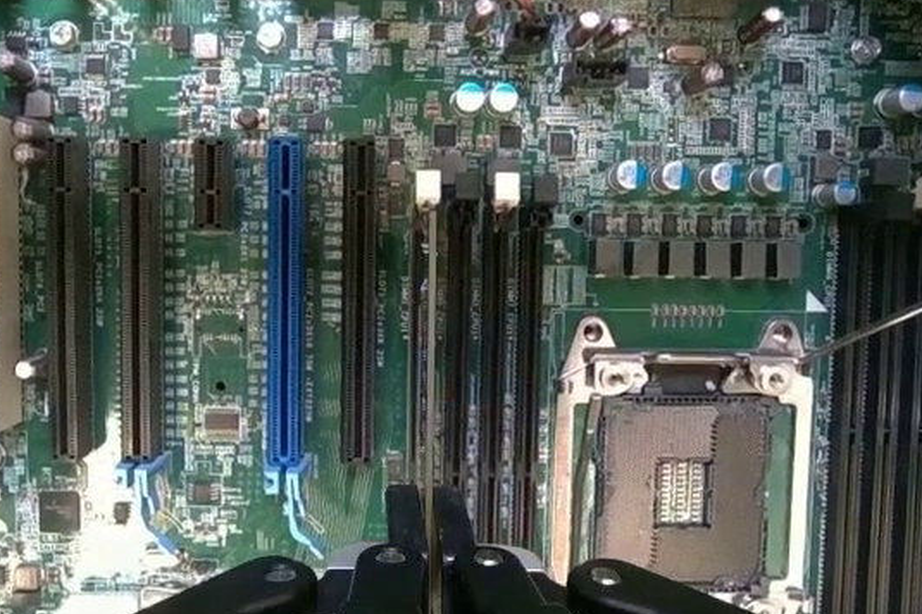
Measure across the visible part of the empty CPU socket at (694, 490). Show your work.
Actual span ≈ 4.8 cm
Opposite edges: (602, 486), (764, 493)
Apparent span = √((764 − 602)² + (493 − 486)²) = 162 px
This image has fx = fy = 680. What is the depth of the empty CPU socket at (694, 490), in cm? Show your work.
Depth = focal length × actual span / apparent span = 680 × 4.8 / 162 = 20.1 cm
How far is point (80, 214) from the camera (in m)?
0.188
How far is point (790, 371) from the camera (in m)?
0.194
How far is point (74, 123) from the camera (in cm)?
19.2
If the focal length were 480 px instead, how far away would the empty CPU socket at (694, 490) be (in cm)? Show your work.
Depth = focal length × actual span / apparent span = 480 × 4.8 / 162 = 14.2 cm
